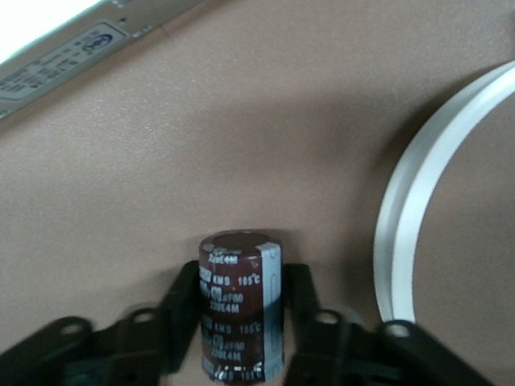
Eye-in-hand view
fingertip-to-dark brown capacitor at column 236, row 305 distance (millimeters): 35
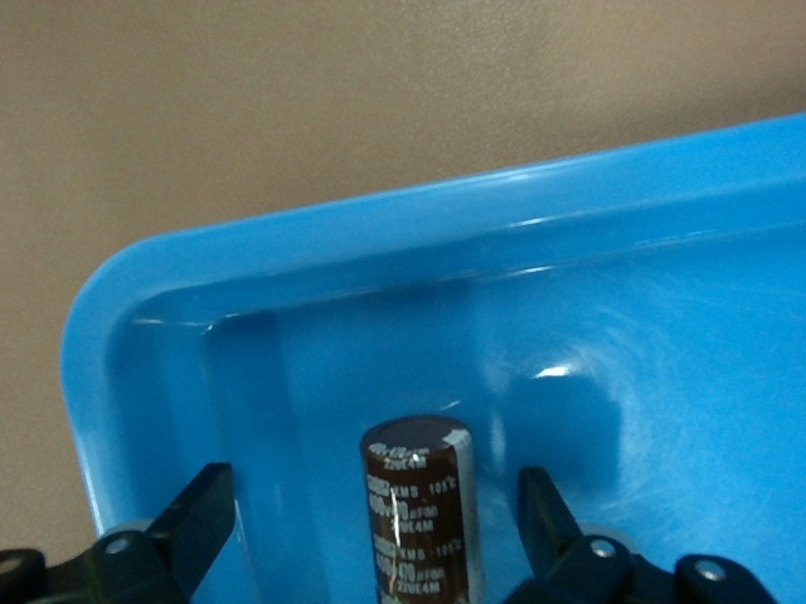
fingertip-to-brown capacitor at column 421, row 508 distance (millimeters): 51
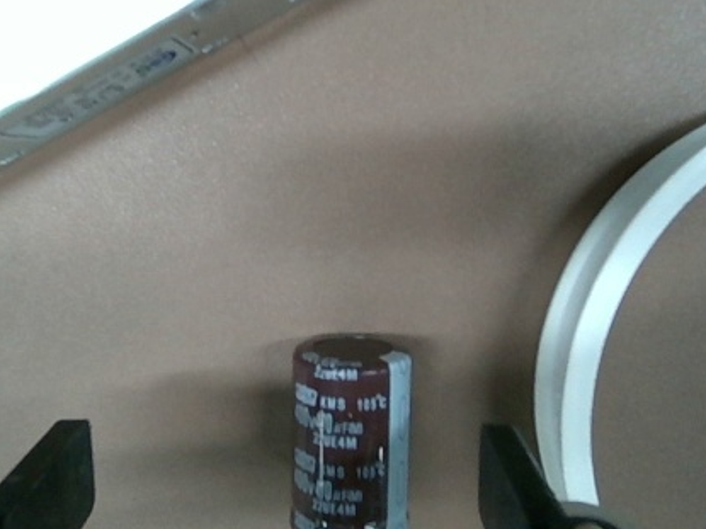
fingertip-to-capacitor at column 353, row 439 distance (millimeters): 21
